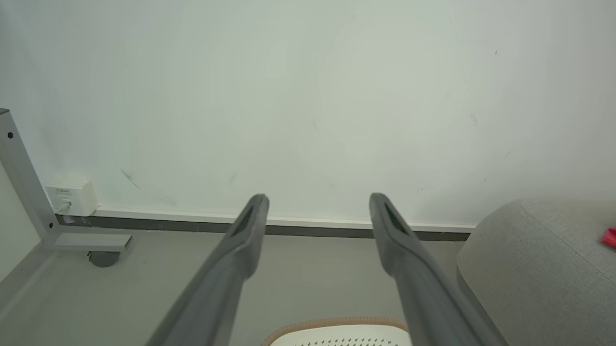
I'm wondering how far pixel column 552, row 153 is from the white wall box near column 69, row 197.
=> Around 1361 mm.
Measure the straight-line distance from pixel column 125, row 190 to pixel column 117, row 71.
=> Around 313 mm.
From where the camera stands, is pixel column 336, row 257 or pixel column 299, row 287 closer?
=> Pixel column 299, row 287.
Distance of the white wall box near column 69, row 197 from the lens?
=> Around 626 mm.
